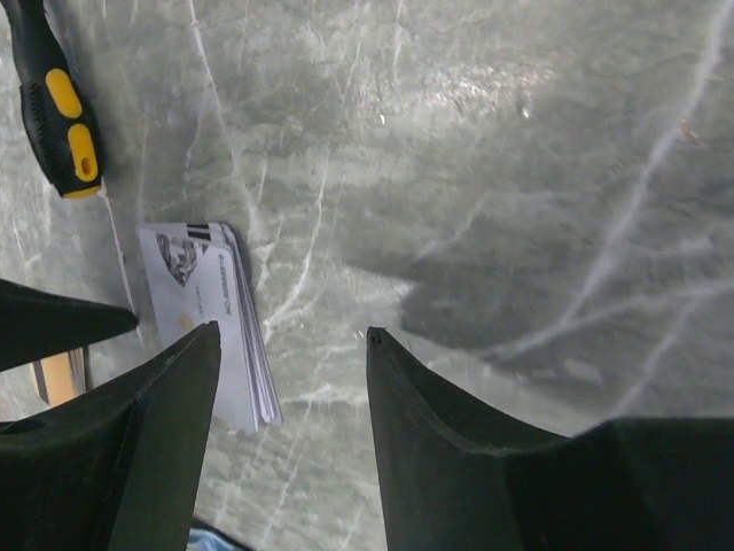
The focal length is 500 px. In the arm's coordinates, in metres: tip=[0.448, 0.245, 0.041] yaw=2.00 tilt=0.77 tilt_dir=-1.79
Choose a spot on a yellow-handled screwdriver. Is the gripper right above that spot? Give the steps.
Yellow-handled screwdriver: at (59, 115)
Where the gripper would land: (339, 303)
Gap right in the image ≈ -0.118 m
Gap up in the image ≈ 0.054 m
Image right, in the arm's axes = (cos(yaw), sin(yaw)) = (cos(2.00), sin(2.00)) = (-0.416, 0.909)
Image up, in the arm's axes = (-sin(yaw), cos(yaw)) = (-0.909, -0.416)
Move = gap right × image right + gap up × image up = -0.118 × (-0.416, 0.909) + 0.054 × (-0.909, -0.416) = (0.000, -0.130) m
Goal = tip + move = (0.448, 0.245) + (0.000, -0.130) = (0.448, 0.115) m
Distance to move = √(0.000² + (-0.130)²) = 0.130 m
Lined up (within 0.02 m)? 0.130 ≥ 0.02, so no
